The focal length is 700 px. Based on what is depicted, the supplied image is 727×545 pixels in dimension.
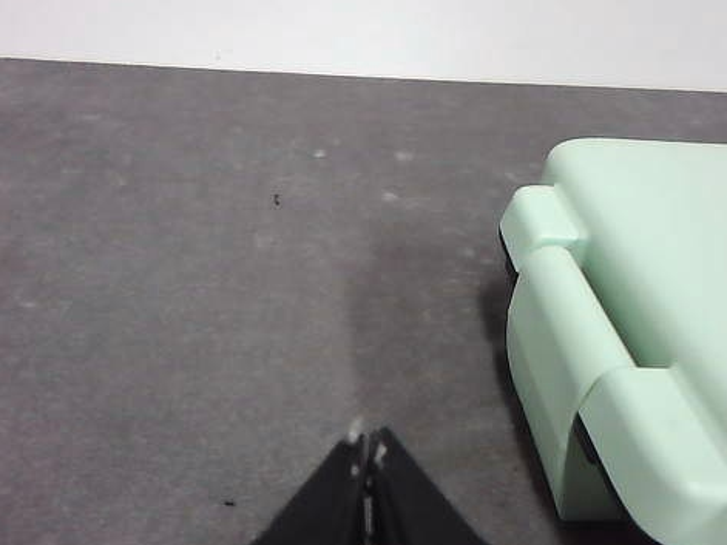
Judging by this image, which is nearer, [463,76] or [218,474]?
[218,474]

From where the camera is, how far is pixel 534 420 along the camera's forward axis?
10.44 inches

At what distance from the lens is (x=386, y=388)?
1.010ft

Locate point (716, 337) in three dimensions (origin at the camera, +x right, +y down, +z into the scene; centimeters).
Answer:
(10.4, 1.9, 20.7)

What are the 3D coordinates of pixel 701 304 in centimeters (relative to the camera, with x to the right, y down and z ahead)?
(10.7, 1.0, 22.1)

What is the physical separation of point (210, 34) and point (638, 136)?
39.8cm

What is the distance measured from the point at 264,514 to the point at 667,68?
643 millimetres

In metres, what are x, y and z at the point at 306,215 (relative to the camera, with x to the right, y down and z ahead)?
(-0.036, -0.036, 0.439)

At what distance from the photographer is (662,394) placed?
19.8 centimetres

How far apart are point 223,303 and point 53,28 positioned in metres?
0.441

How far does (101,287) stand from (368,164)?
0.740 feet

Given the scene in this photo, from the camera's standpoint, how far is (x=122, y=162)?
486mm

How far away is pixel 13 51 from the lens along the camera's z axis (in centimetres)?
66.4

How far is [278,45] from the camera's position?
26.55 inches

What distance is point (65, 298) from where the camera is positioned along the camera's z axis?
34.8cm

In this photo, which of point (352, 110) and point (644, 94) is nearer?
point (352, 110)

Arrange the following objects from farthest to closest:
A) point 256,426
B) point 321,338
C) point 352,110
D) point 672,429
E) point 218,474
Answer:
point 352,110, point 321,338, point 256,426, point 218,474, point 672,429

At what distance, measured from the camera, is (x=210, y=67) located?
0.681m

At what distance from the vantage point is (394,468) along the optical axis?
102mm

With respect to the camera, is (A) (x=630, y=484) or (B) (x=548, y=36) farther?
(B) (x=548, y=36)

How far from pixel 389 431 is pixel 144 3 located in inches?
20.57

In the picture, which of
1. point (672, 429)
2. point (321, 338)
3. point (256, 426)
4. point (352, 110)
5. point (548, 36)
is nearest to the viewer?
point (672, 429)

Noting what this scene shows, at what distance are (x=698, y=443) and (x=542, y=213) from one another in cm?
13.0
